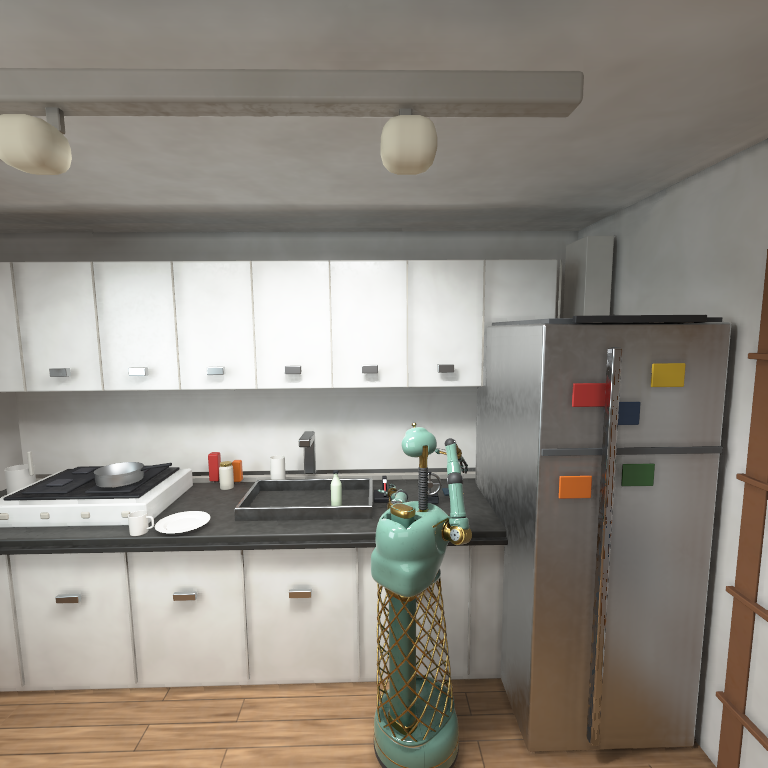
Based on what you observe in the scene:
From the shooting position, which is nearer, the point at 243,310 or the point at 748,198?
the point at 748,198

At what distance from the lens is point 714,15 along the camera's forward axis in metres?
1.006

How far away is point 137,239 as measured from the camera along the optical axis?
3128mm

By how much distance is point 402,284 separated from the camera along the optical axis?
2.614 metres

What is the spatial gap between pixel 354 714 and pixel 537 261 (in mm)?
2717

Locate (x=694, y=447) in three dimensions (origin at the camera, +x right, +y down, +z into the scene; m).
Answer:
(1.328, 0.272, 1.839)

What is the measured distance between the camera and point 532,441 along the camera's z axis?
1910mm

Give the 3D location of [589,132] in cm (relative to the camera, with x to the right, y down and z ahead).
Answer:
(76.4, -93.5, 159.9)

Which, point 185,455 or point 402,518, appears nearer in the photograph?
point 402,518

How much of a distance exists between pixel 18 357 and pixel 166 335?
2.975 feet

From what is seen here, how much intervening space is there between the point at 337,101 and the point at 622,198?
208.6 cm

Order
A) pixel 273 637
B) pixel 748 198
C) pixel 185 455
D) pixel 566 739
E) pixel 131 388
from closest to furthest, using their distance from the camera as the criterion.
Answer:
pixel 748 198 → pixel 566 739 → pixel 273 637 → pixel 131 388 → pixel 185 455

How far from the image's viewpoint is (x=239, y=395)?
10.217 feet

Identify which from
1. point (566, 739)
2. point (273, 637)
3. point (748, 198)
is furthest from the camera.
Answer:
point (273, 637)

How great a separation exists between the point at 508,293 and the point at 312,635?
2.282m

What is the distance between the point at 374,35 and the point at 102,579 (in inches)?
107.53

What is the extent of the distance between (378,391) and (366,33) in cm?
227.1

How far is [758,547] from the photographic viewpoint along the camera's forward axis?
1.709m

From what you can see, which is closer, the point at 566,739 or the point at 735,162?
the point at 735,162

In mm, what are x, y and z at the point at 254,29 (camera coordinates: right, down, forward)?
(-313, -857, 1039)

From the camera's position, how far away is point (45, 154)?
34.79 inches

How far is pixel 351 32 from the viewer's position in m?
1.053

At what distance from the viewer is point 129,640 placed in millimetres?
2362
